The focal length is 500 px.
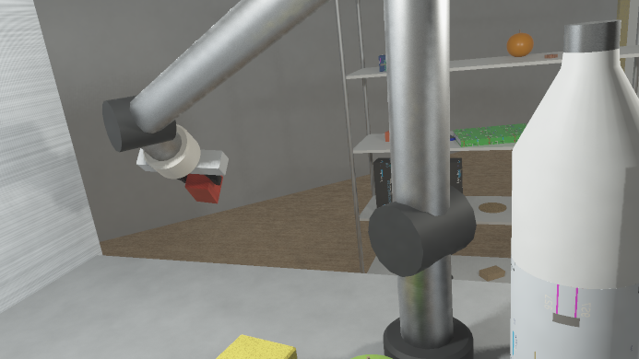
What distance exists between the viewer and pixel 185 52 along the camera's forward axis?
52.7 centimetres

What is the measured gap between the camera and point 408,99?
389mm

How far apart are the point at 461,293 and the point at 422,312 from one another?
181 millimetres

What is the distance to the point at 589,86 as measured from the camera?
0.293 metres

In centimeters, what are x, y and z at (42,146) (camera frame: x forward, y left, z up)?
(75.5, 41.8, 4.9)

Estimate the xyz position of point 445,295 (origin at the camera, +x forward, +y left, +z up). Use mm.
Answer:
(444, -113, -105)

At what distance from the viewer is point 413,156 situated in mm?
402

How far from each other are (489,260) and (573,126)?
1595 millimetres

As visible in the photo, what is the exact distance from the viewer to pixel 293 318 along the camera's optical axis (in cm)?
59.4

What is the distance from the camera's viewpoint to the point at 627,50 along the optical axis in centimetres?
136.2

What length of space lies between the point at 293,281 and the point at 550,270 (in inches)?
16.43

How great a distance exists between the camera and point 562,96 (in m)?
0.303

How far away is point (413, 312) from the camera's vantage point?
44.9 centimetres

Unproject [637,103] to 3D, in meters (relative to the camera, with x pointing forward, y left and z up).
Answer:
(0.295, -0.188, 0.045)

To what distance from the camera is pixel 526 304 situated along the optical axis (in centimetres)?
34.1
